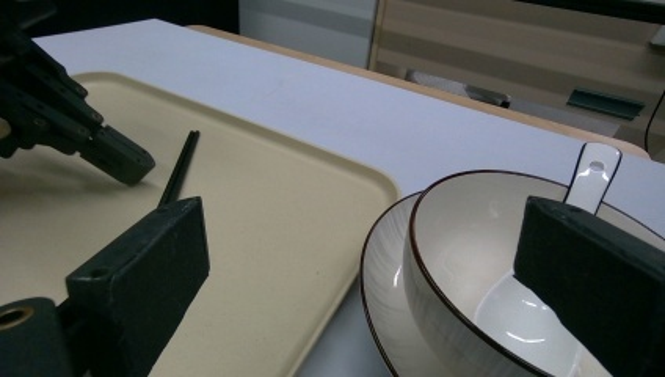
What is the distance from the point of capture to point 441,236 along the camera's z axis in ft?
0.572

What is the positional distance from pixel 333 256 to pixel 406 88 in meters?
0.379

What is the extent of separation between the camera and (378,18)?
141.9 centimetres

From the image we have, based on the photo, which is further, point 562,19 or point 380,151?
point 562,19

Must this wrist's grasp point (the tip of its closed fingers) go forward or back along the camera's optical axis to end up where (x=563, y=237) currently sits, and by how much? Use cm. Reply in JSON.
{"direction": "back", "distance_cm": 3.6}

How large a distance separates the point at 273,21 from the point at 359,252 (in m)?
1.672

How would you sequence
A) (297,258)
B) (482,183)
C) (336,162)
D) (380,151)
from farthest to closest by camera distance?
(380,151) > (336,162) > (297,258) > (482,183)

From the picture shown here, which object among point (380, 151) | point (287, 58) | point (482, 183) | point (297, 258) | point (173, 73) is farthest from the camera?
point (287, 58)

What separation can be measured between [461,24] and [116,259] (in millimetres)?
1478

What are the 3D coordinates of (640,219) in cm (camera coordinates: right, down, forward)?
(25.2, 2.5, 27.6)

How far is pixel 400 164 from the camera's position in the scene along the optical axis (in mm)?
308

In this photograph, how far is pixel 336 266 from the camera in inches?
8.10

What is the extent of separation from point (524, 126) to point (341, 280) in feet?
1.061

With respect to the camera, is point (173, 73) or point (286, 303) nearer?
point (286, 303)

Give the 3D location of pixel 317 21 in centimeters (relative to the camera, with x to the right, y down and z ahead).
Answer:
(-6.4, -74.5, 152.1)

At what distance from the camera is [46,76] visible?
0.216 metres

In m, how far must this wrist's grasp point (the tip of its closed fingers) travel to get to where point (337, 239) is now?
0.114

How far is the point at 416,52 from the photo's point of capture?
1433 millimetres

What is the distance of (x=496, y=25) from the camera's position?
4.027 feet

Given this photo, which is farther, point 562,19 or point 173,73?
point 562,19

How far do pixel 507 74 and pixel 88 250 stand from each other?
4.699 ft

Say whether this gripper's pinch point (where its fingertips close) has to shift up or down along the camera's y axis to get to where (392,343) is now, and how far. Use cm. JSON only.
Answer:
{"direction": "down", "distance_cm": 6.0}

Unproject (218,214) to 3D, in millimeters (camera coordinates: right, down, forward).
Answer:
(-77, 18, 232)

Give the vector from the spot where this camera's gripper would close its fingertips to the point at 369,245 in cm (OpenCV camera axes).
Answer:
(1.1, 2.5, 7.3)

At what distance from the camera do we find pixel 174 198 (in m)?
0.240

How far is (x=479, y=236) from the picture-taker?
0.182 m

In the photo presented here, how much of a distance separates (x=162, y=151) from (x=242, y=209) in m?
0.104
